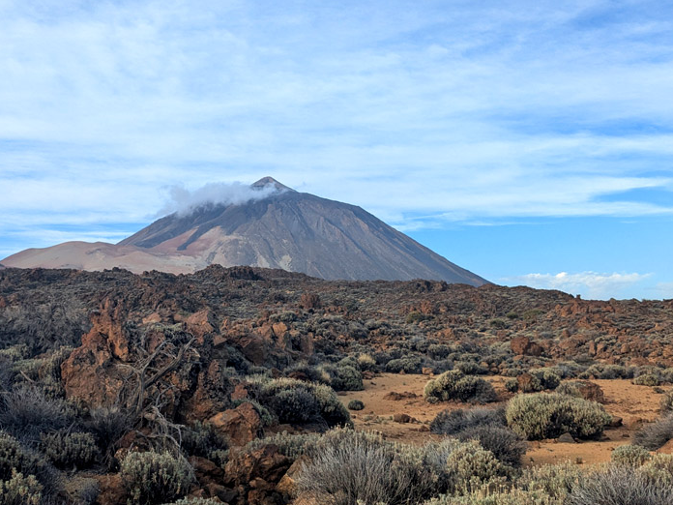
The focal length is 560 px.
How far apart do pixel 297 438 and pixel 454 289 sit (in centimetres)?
4116

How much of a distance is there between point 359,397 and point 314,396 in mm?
3729

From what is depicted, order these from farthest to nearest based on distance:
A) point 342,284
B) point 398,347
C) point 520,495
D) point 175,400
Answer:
point 342,284 → point 398,347 → point 175,400 → point 520,495

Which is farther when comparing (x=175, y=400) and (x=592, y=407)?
(x=592, y=407)

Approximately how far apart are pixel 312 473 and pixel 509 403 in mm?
5832

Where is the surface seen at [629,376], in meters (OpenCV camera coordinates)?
(8.12, 3.49, 16.46)

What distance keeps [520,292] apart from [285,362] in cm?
3300

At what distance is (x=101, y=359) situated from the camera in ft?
25.9

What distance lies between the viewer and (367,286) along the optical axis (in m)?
48.3

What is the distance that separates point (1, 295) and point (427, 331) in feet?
75.6

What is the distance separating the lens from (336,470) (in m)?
4.35

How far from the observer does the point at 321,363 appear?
615 inches

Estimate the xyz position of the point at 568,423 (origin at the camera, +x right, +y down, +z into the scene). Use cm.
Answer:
(347, 259, 882)

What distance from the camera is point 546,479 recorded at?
4356 millimetres

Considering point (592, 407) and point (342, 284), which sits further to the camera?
point (342, 284)

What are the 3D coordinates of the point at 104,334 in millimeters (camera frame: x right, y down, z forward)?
(-3693, 1313, 8521)

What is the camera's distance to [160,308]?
89.5 ft

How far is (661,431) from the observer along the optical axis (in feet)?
25.3

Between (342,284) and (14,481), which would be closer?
(14,481)

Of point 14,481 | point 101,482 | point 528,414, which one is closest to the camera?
point 14,481

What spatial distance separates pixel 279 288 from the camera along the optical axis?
4384 centimetres

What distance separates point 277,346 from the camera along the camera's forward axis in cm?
1505

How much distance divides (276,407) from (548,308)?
1181 inches
